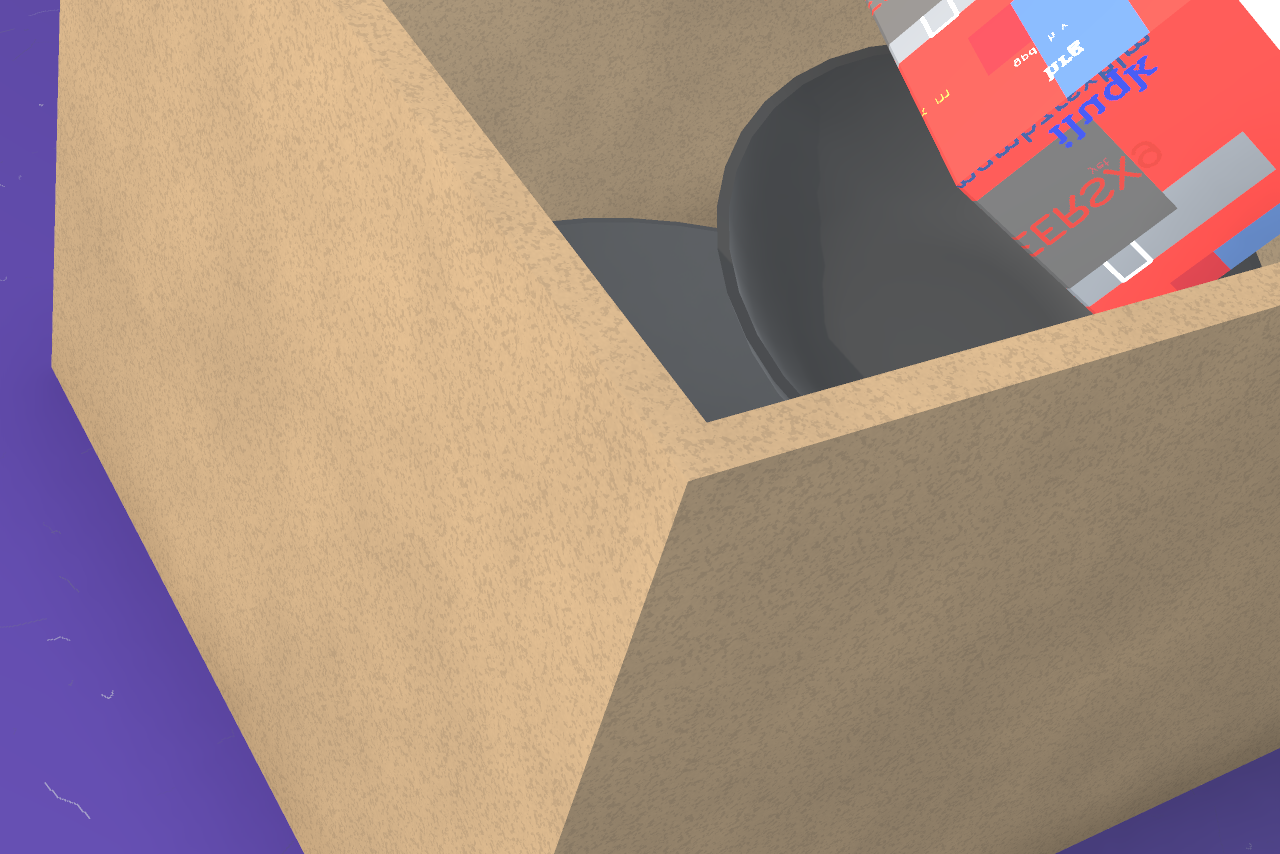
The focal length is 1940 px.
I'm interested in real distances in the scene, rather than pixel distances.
- Kindly provide the distance between pixel (141, 499) and pixel (98, 406). Tell me briefly.
- Roughly 3.3 cm in a straight line.
- Give an estimate of the distance between pixel (758, 64) and pixel (1120, 343). Tell me briefly.
- Just about 31.7 cm.
- What's the range from the camera to pixel (141, 499)? Answer in a sentence.
- The depth is 52.6 cm.
- Compute the depth of pixel (595, 310) in camera coordinates. Tell me briefly.
- Depth: 30.8 cm.
- how far pixel (595, 310) from pixel (813, 502)
Tell me briefly.
- Roughly 4.7 cm in a straight line.
